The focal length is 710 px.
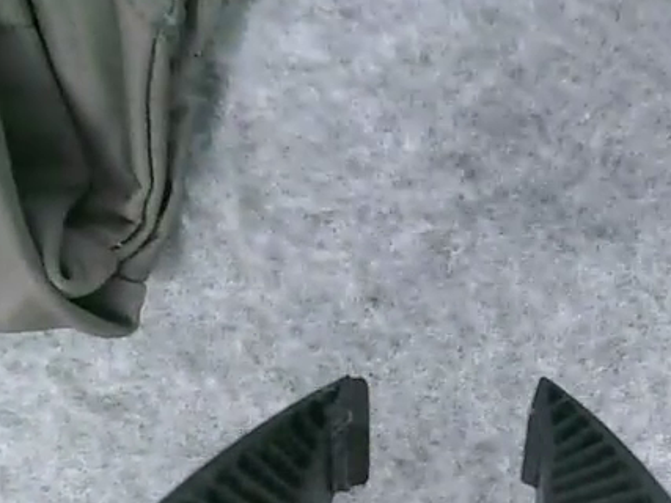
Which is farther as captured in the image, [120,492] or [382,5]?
[120,492]

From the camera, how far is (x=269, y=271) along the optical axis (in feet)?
0.561

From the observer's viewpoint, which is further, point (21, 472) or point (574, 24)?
point (21, 472)

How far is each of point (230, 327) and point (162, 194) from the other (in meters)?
0.036

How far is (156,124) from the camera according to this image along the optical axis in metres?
0.153

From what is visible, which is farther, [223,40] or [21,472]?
[21,472]

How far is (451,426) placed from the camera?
0.178m

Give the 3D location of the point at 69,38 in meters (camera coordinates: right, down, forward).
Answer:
(-0.052, -0.042, 0.151)

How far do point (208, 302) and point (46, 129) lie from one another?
5.1 centimetres

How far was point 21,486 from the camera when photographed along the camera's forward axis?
0.190m

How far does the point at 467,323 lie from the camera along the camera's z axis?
17.1cm

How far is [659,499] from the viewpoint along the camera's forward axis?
0.304 ft

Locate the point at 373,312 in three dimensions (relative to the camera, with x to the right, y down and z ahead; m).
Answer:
(0.009, 0.015, 0.172)

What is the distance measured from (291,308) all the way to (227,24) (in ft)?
0.214

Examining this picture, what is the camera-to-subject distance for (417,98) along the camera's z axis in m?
0.159

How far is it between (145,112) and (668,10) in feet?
0.374

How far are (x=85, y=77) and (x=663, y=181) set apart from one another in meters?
0.128

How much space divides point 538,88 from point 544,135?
0.035ft

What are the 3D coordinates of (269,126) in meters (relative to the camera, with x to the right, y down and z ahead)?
(-0.015, -0.028, 0.163)

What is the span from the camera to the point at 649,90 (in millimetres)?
155

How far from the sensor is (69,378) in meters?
0.181
